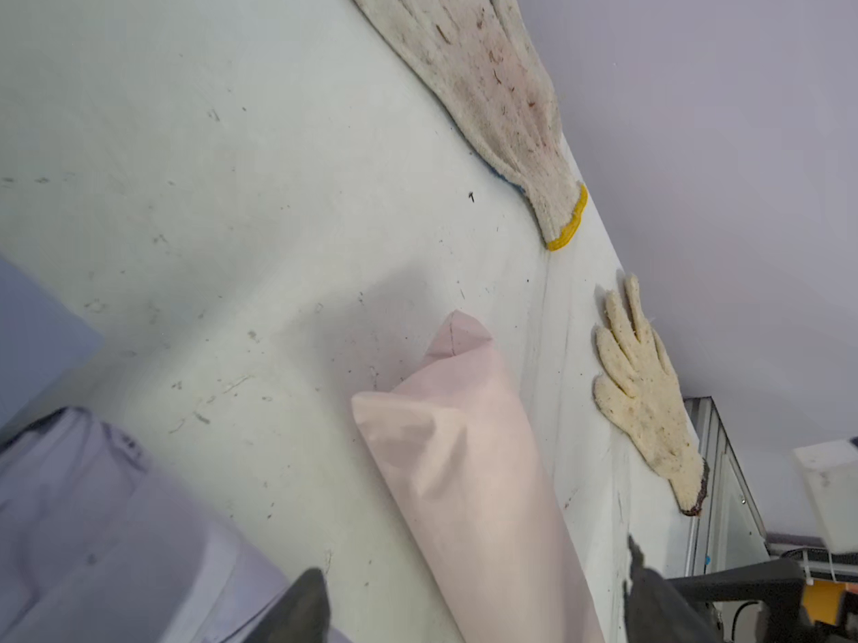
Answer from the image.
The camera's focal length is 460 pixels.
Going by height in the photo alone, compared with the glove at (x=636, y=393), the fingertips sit lower.
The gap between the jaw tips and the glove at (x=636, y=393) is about 30.9 cm.
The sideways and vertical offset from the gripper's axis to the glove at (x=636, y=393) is 12.3 cm right and 12.4 cm down.
